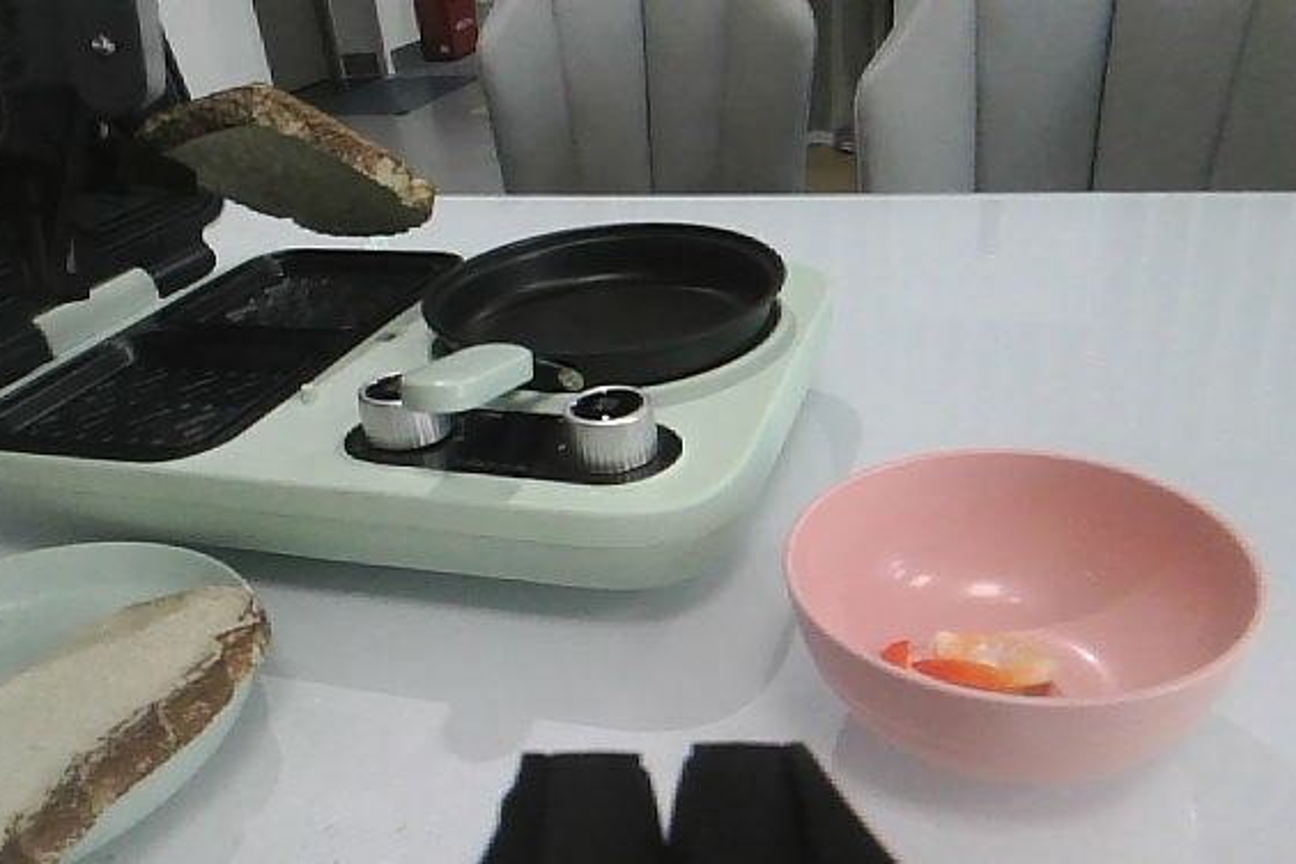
the pink bowl width: 0.121 meters
camera-to-pink bowl distance: 0.378 meters
